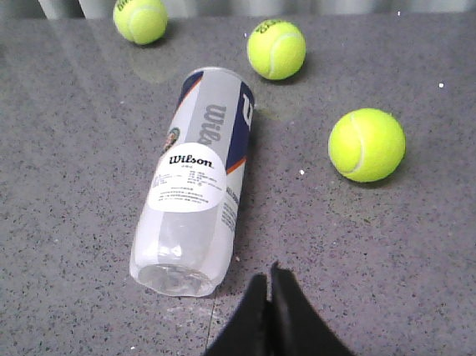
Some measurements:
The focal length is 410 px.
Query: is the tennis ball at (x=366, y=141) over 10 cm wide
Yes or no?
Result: no
